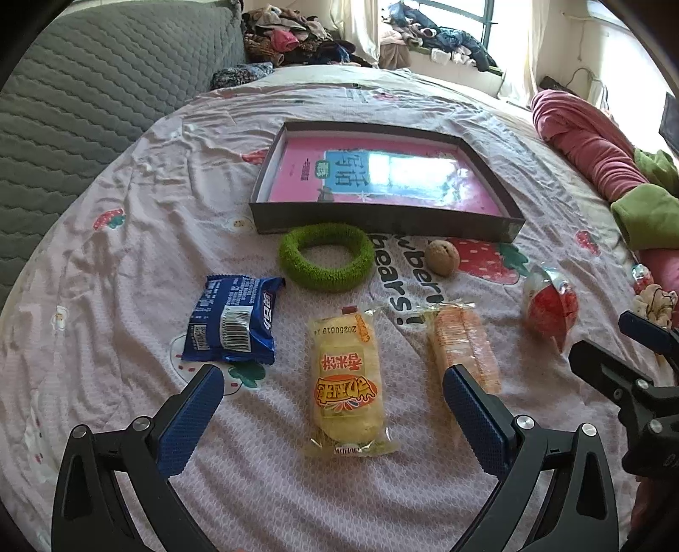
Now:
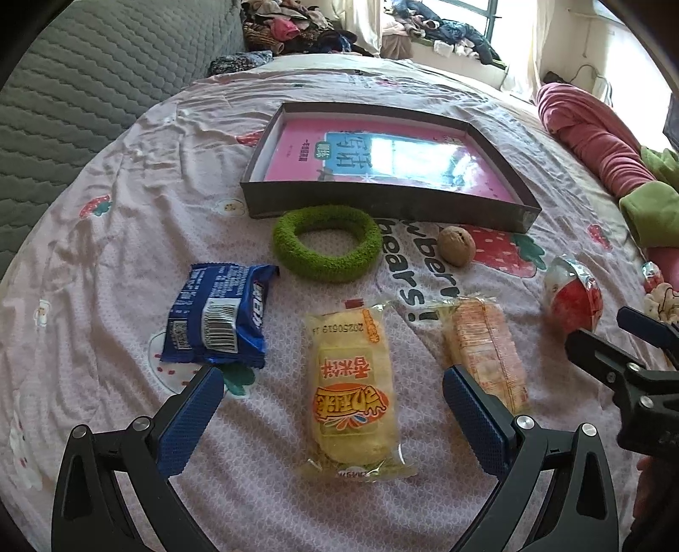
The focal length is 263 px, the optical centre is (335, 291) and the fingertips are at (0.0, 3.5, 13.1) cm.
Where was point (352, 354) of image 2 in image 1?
[347, 351]
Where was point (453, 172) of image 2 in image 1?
[444, 186]
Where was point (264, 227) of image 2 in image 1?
[270, 242]
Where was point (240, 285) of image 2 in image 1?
[252, 295]
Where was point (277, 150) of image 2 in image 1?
[280, 169]
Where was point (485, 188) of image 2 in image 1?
[473, 202]
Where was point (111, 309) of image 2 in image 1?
[132, 315]
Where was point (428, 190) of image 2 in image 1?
[418, 207]
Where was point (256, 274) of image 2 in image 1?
[266, 285]
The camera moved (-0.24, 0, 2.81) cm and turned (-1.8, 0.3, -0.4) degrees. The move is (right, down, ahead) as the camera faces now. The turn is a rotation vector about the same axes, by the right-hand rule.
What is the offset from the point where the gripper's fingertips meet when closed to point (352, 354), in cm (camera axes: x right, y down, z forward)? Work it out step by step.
Same point in image 1: (347, 351)
Lens distortion: small
Corrected for the turn = (347, 351) rotated by (1.8, -0.3, 0.4) degrees = (345, 342)
Shift in y = 342 − 354 = -12 px
Pixels from centre = 342 − 291 = 51 px
Depth = (focal length × move down − pixels from centre × move ahead) ÷ shift = (263 × 0 − 51 × 2.81) ÷ (-12) = (0 − 143.31) ÷ (-12) = -143.31 ÷ (-12) = 11.9 cm
Right of the camera = (x − centre x) × depth ÷ focal length = (352 − 335) × 11.9 ÷ 263 = 0.8 cm
Down from the camera = (y − centre y) × depth ÷ focal length = (354 − 291) × 11.9 ÷ 263 = 2.9 cm
Offset = (right, down, depth) − fingertips = (0.8, 2.9, 11.9) − (0.0, 3.5, 13.1) = (0.8, -0.6, -1.2) cm
Between the fingers? yes
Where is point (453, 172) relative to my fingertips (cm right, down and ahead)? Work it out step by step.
Same point in image 1: (444, 186)
Lens distortion: too large to triangulate
Depth by eye ≈ 27.2 cm
Right of the camera ≈ 14.4 cm
Down from the camera ≈ -14.4 cm
Offset = (right, down, depth) − fingertips = (14.4, -14.4, 27.2) − (0.0, 3.5, 13.1) = (14.4, -17.9, 14.1) cm
Between the fingers? no
